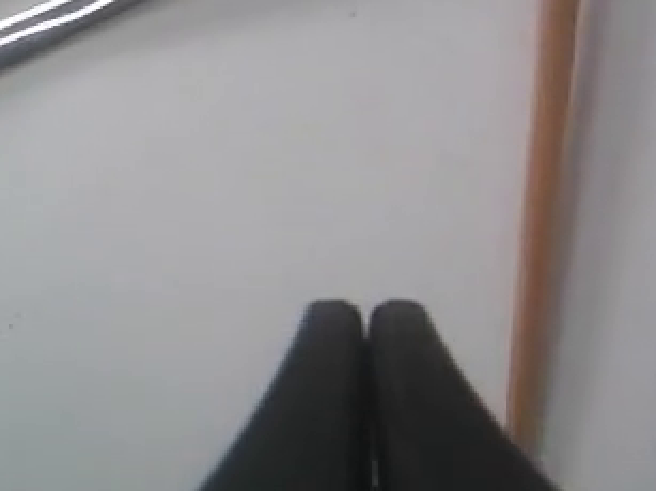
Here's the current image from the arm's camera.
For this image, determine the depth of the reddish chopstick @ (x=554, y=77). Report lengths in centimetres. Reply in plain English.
In this image, the depth of the reddish chopstick @ (x=554, y=77) is roughly 20.4 cm.
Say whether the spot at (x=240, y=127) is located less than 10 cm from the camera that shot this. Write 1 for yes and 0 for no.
0
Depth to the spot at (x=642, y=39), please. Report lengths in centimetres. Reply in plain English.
The distance from the camera to the spot at (x=642, y=39) is 20.1 cm.
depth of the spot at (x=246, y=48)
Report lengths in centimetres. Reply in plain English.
Measured from the camera, the spot at (x=246, y=48) is 22.4 cm away.
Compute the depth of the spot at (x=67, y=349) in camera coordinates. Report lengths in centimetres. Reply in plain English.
The spot at (x=67, y=349) lies at roughly 24.9 cm from the camera.
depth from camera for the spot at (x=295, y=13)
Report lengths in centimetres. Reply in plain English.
The camera sees the spot at (x=295, y=13) at a depth of 22.0 cm.
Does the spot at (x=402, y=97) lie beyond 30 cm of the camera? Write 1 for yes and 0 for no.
0
